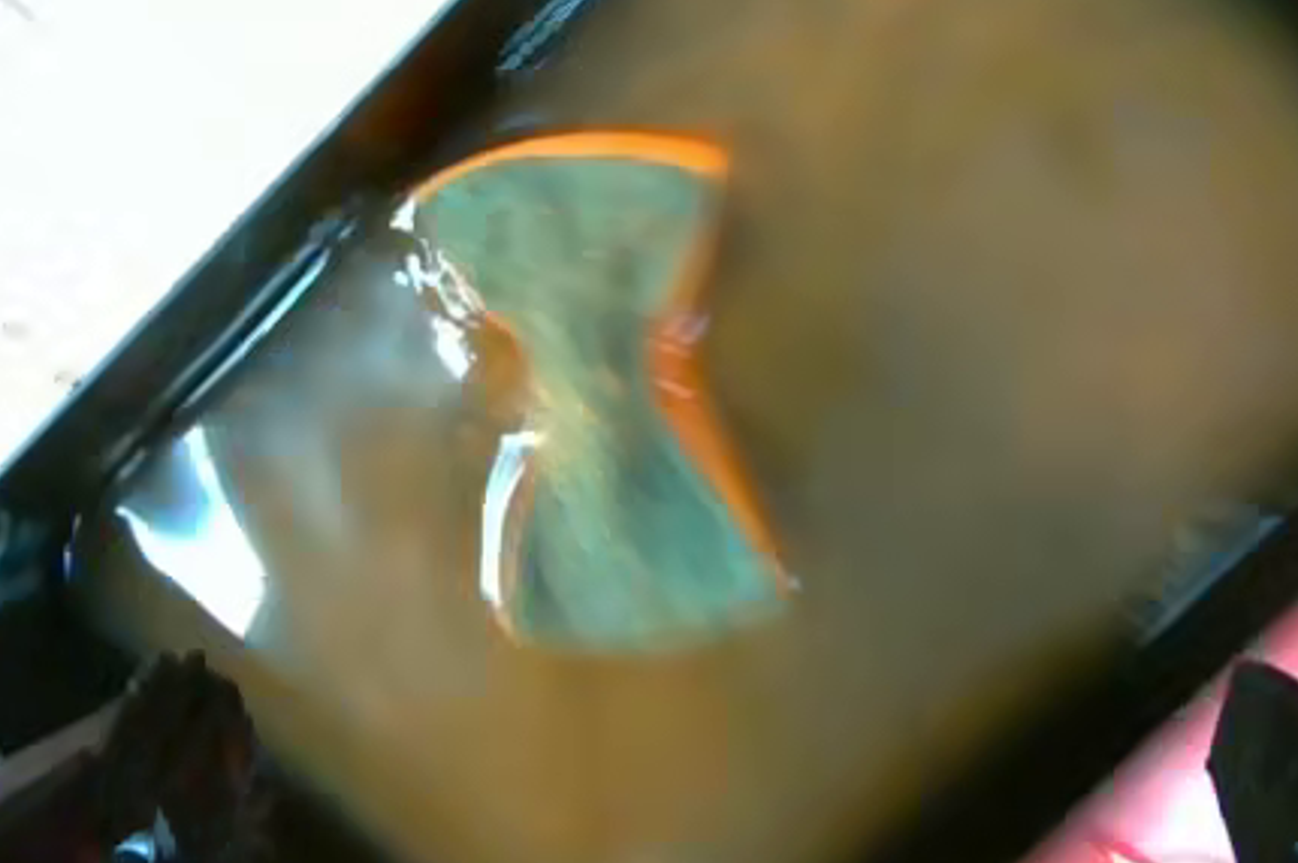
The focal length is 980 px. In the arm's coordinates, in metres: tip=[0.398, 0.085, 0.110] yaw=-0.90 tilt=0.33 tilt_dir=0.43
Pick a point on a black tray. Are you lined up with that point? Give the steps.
Black tray: pixel (19, 671)
Spot straight below the gripper: (688, 494)
Error right in the picture ≈ -0.123 m
Error up in the picture ≈ -0.035 m
Picture right, in the arm's axes = (cos(yaw), sin(yaw)) = (cos(-0.90), sin(-0.90)) = (0.622, -0.783)
Picture up, in the arm's axes = (-sin(yaw), cos(yaw)) = (0.783, 0.622)
Move = error right × picture right + error up × picture up = -0.123 × (0.622, -0.783) + (-0.035) × (0.783, 0.622) = (-0.104, 0.075) m
New position = tip + move = (0.398, 0.085) + (-0.104, 0.075) = (0.294, 0.160) m
Length of the move = √((-0.104)² + 0.075²) = 0.128 m
Lined up (within 0.02 m)? 0.128 ≥ 0.02, so no
